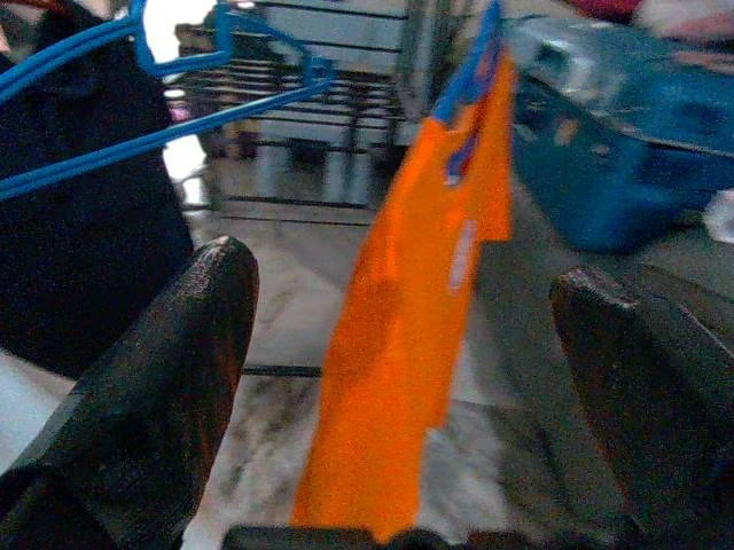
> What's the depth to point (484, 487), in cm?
About 80.6 centimetres.
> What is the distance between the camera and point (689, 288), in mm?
About 578 millimetres.
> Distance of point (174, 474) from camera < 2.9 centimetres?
No.
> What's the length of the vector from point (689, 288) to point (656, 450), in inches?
About 24.5 inches.
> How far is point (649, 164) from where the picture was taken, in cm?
About 62.3 centimetres.
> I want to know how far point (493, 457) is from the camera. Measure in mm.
About 851 millimetres.
